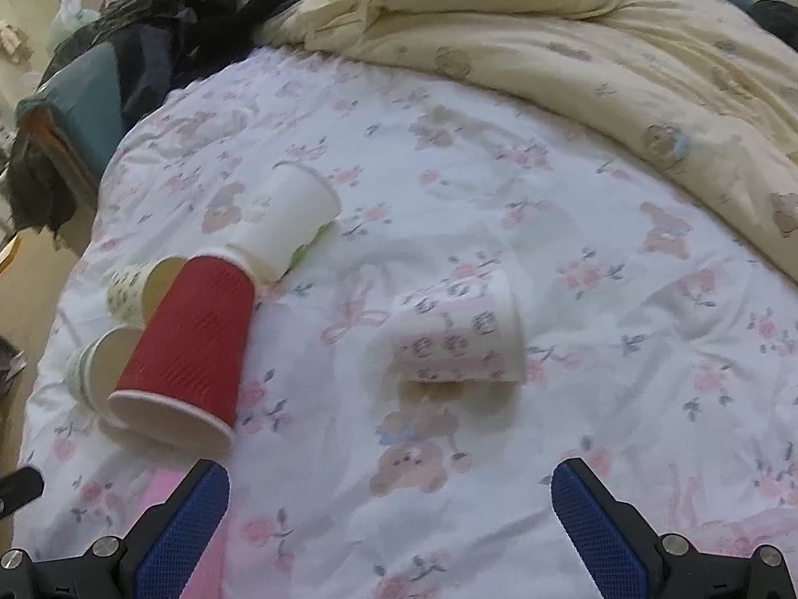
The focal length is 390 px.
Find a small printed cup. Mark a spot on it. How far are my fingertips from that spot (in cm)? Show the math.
Where the fingertips would meet: pixel (393, 459), depth ≈ 12.9 cm
Small printed cup: pixel (456, 331), depth ≈ 20.3 cm
Ahead = object depth − fingertip depth = 20.3 − 12.9 = 7.4 cm
Right of the fingertips ≈ 3.4 cm
Down from the fingertips ≈ -4.7 cm
Distance = √(ahead² + right² + down²) = √(7.4² + 3.4² + (-4.7)²) = 9.4 cm
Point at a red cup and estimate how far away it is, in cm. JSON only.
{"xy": [176, 391], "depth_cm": 19.1}
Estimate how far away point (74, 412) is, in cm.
26.0
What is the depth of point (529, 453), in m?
0.21
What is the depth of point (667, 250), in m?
0.25
